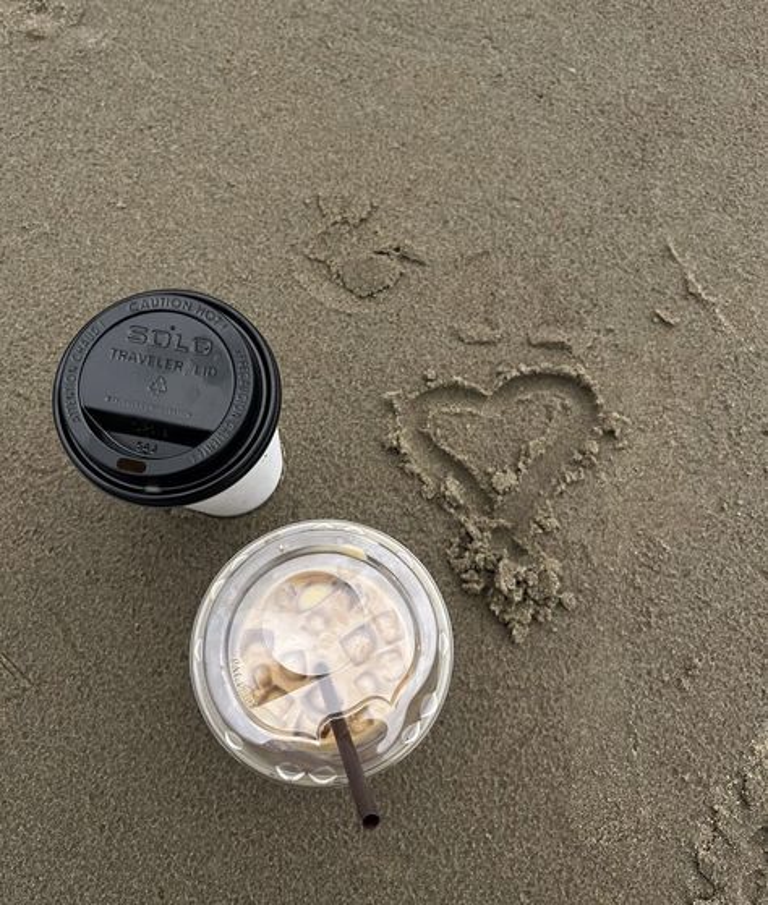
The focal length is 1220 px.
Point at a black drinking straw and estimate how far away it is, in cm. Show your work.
Location: (350, 758)
Opposite edges: (321, 666), (373, 828)
Apparent span = sqrt((373 - 321)**2 + (828 - 666)**2) = 170 px
Physical span ~ 6.3 cm
Distance from the camera = focal length * physical span / apparent span = 1220 * 6.3 / 170 = 45.2 cm
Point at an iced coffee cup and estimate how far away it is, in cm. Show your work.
Location: (321, 651)
Opposite edges: (230, 752), (412, 554)
Apparent span = sqrt((412 - 230)**2 + (752 - 554)**2) = 269 px
Physical span ~ 10.9 cm
Distance from the camera = focal length * physical span / apparent span = 1220 * 10.9 / 269 = 49.4 cm
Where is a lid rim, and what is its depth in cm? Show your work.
Location: (214, 462)
Opposite edges: (65, 449), (281, 389)
Apparent span = sqrt((281 - 65)**2 + (449 - 389)**2) = 224 px
Physical span ~ 8.5 cm
Distance from the camera = focal length * physical span / apparent span = 1220 * 8.5 / 224 = 46.3 cm
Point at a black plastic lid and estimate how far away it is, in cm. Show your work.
Location: (167, 397)
Opposite edges: (57, 426), (277, 369)
Apparent span = sqrt((277 - 57)**2 + (426 - 369)**2) = 227 px
Physical span ~ 8.6 cm
Distance from the camera = focal length * physical span / apparent span = 1220 * 8.6 / 227 = 46.2 cm
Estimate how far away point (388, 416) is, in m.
0.560
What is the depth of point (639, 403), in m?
0.567
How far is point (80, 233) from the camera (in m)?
0.582
